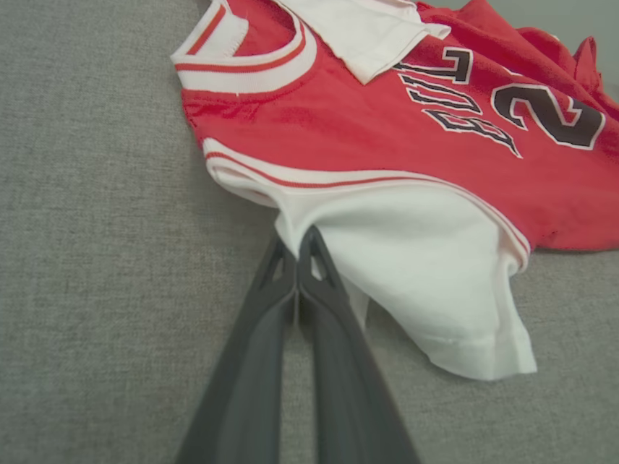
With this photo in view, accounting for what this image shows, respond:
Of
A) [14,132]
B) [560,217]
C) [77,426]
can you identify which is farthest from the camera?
[560,217]

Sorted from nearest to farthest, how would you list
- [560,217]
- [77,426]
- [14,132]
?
[77,426] < [14,132] < [560,217]

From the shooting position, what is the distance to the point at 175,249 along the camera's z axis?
0.422 ft

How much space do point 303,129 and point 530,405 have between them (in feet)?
0.52

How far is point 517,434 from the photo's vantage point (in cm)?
14.9

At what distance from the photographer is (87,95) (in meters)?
0.15

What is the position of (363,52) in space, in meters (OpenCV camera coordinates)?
(0.035, -0.116, 0.225)

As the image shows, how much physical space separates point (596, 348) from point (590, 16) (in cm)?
87.5

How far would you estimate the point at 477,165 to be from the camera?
210 mm

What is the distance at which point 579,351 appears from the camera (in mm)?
179

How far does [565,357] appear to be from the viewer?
6.88 inches

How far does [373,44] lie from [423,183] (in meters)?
0.14

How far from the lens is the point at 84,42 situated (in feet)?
0.53

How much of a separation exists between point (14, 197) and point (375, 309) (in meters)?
0.14

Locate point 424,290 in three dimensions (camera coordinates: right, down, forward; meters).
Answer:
(0.043, 0.022, 0.136)

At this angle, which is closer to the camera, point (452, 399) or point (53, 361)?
point (53, 361)

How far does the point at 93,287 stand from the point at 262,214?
0.07 meters

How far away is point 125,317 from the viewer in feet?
0.37

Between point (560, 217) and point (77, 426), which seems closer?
point (77, 426)

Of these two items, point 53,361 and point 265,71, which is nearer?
point 53,361

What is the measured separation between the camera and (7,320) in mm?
100

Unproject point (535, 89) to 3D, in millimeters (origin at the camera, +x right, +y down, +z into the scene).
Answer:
(162, -102, 257)

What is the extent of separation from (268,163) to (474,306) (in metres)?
0.10
